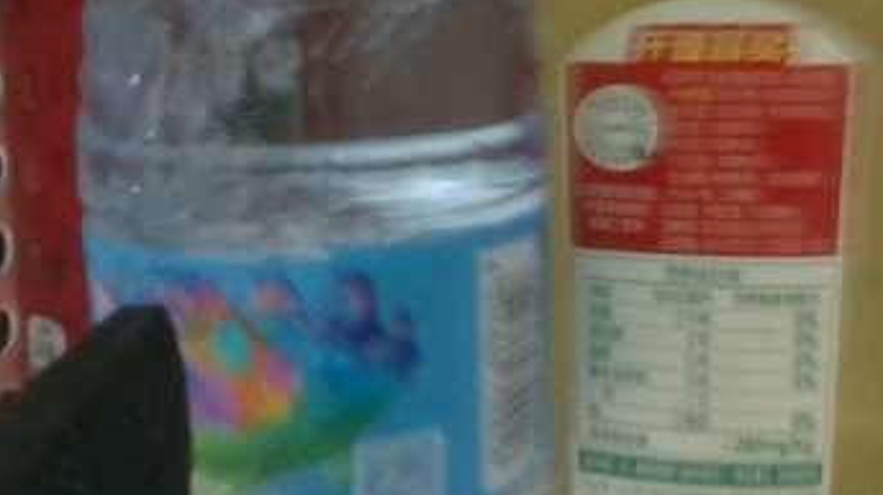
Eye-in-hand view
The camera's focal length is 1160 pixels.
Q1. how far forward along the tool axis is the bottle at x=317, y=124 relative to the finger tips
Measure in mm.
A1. 58

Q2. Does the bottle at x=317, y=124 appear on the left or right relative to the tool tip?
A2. left

